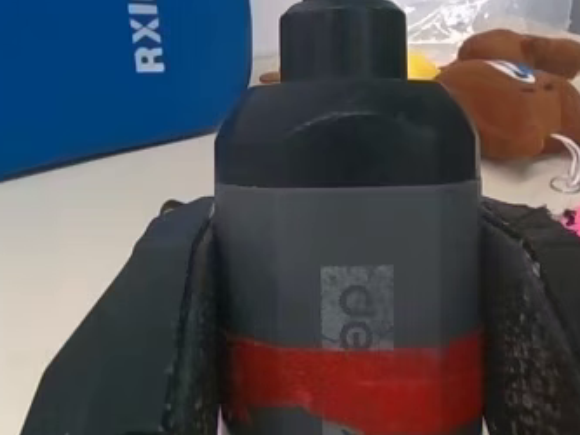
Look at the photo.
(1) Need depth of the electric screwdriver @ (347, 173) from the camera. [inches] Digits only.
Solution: 3.0
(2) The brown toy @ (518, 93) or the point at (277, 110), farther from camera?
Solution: brown toy @ (518, 93)
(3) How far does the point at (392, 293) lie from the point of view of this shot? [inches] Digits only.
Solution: 3.0
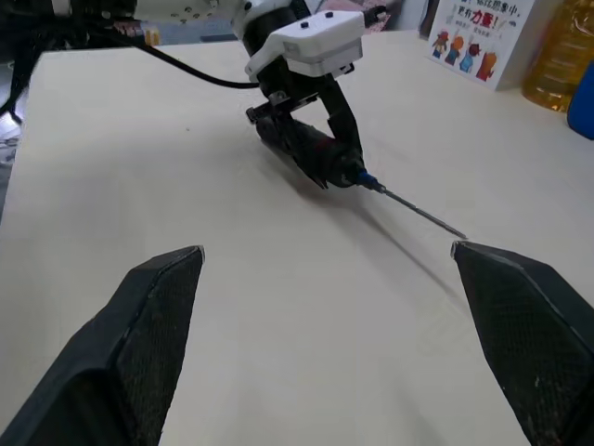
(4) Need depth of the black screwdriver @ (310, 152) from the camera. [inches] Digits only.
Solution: 12.7
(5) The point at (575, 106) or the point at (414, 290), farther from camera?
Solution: point at (575, 106)
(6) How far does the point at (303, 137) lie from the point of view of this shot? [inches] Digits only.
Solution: 13.0
